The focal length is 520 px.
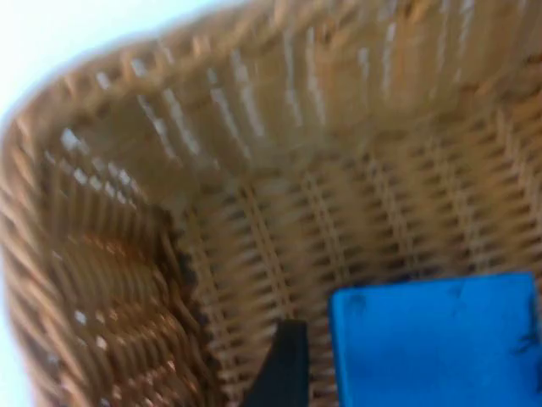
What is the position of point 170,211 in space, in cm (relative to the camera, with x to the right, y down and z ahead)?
(-3.7, -0.1, 18.5)

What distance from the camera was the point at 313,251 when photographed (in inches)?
7.26

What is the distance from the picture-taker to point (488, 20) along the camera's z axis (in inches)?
6.26

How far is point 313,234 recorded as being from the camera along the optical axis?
7.29 inches

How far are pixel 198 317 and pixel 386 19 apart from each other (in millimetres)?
113

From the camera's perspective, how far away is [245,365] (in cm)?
17.8

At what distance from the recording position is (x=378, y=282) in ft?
0.596

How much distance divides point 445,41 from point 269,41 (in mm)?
57

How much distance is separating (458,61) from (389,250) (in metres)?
0.067

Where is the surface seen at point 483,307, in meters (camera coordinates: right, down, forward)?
(0.052, 0.023, 0.131)

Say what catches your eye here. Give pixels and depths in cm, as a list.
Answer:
- blue cube (433, 339): 12.9 cm
- basket wall (254, 76): 15.2 cm

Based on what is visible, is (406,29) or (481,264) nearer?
(406,29)

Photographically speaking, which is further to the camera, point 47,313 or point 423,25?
point 423,25

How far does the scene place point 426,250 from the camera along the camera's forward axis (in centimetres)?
18.3

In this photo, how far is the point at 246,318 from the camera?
0.181m

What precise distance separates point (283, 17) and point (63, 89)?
62mm

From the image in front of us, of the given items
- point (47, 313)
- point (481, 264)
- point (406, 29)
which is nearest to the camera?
point (47, 313)

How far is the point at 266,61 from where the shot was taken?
5.81 inches
